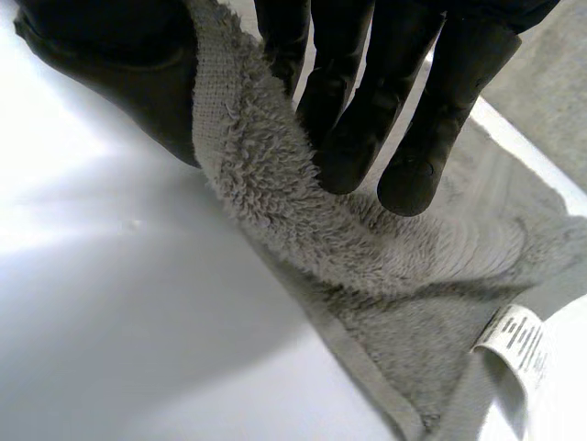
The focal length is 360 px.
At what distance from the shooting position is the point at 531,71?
540mm

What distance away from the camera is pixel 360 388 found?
170 mm

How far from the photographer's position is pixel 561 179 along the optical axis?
20.14 inches

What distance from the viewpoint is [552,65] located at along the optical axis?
20.55 inches

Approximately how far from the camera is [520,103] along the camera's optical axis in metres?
0.56

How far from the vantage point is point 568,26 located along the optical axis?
50.3 cm

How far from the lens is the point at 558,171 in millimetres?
526

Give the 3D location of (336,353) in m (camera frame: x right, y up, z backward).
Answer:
(0.022, -0.066, -0.175)

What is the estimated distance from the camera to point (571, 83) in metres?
0.51

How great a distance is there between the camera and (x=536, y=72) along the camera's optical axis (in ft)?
1.76
